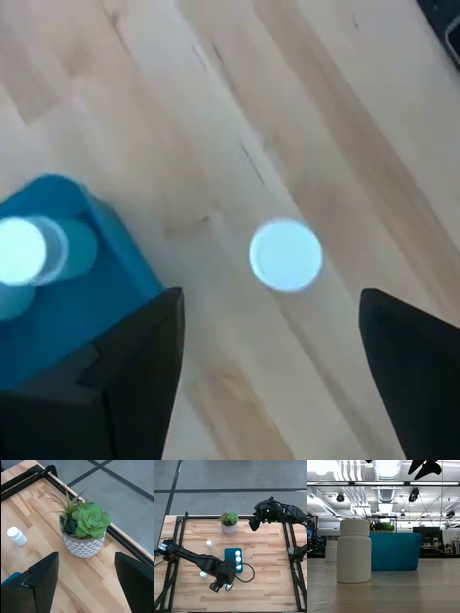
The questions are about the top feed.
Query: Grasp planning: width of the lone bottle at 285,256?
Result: ~3.9 cm
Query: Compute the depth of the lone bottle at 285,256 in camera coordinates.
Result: ~21.6 cm
